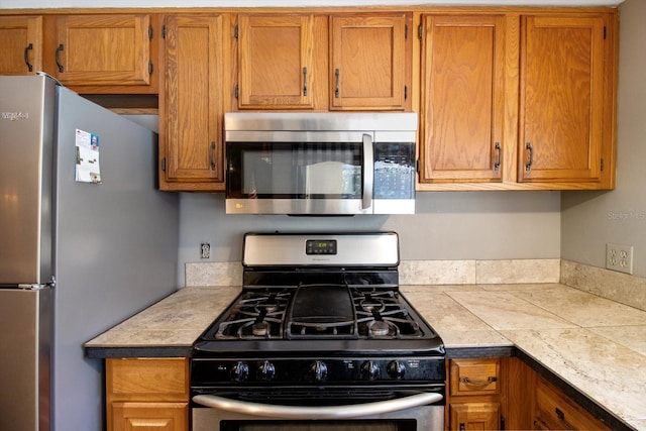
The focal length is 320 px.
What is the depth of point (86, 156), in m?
1.033
